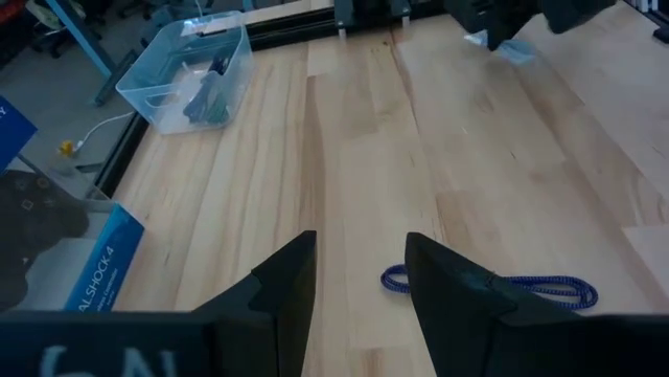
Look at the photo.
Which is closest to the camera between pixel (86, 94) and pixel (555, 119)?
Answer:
Pixel (555, 119).
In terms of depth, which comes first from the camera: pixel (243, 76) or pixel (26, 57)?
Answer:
Pixel (243, 76).
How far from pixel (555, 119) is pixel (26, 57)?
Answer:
Approximately 437.6cm.
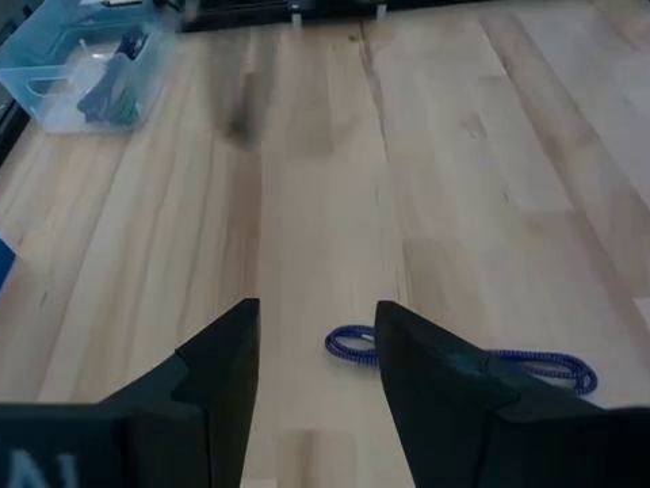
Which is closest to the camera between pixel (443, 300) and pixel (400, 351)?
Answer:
Pixel (400, 351).
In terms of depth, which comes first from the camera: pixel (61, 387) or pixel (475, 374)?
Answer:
Pixel (475, 374).
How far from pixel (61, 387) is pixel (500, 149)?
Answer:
Approximately 39.2cm.
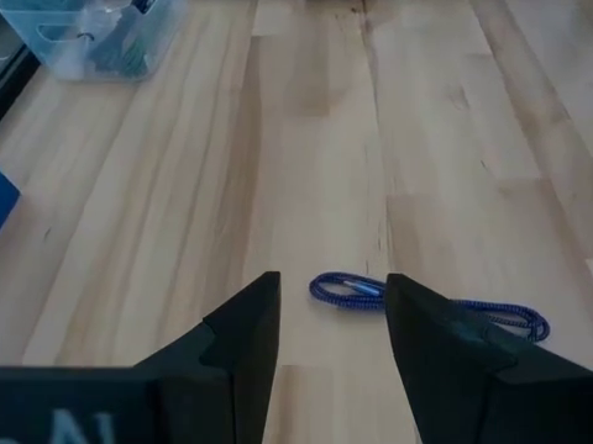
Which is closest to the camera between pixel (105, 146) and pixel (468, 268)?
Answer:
Pixel (468, 268).
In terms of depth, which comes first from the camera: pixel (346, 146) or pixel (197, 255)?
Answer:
Pixel (197, 255).
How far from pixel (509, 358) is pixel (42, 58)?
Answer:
Approximately 52.2cm.
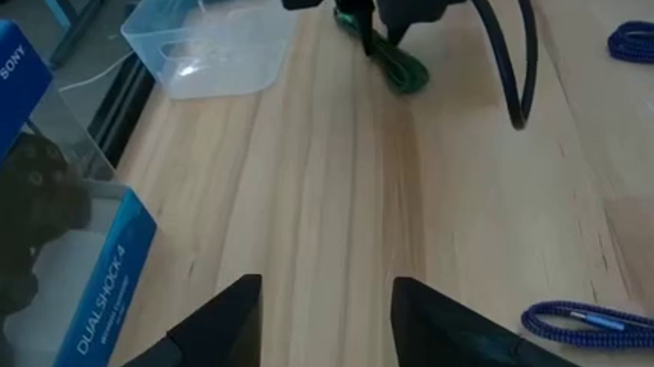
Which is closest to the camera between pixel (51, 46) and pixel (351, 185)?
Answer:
Pixel (351, 185).
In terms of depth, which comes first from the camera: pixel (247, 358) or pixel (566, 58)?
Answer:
Pixel (247, 358).
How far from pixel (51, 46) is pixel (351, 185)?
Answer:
Approximately 279.1cm.
